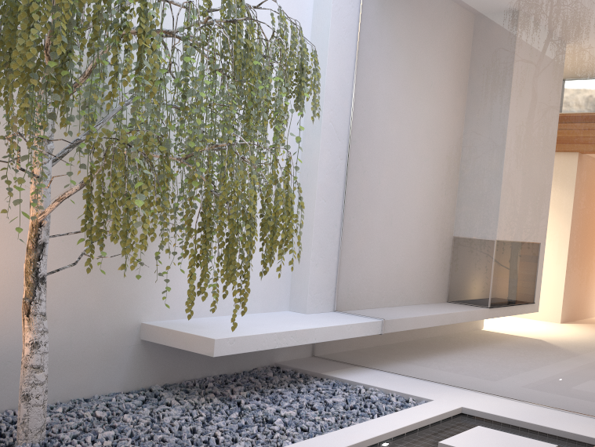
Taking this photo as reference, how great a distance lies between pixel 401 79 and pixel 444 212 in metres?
1.07

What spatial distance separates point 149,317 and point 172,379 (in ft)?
1.48

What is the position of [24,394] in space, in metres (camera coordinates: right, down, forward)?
(-1.17, 0.79, 3.43)

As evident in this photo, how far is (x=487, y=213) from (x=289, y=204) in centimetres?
180

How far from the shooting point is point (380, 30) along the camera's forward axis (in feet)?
16.8

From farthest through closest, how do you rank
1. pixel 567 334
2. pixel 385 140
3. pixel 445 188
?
pixel 385 140 > pixel 445 188 > pixel 567 334

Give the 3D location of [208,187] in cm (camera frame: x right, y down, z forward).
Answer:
(-35, -15, 299)

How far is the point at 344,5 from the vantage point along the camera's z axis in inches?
204

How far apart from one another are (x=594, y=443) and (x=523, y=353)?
88cm

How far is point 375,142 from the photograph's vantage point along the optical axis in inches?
201

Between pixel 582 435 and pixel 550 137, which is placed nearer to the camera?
pixel 582 435

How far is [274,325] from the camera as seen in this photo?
4.53m

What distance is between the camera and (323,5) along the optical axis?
515 cm

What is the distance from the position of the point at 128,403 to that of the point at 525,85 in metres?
3.03

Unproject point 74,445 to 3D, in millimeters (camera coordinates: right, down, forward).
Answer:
(-981, 1034, 3424)

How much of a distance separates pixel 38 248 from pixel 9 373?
893 mm

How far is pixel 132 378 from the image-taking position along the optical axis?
4.43m

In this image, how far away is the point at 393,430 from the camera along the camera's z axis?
3486mm

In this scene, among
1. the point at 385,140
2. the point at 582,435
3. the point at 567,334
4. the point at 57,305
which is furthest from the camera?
the point at 385,140

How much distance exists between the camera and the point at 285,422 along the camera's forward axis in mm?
3712

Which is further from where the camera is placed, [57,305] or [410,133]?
[410,133]

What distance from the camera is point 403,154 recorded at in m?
4.90

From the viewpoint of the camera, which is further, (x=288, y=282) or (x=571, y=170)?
(x=288, y=282)
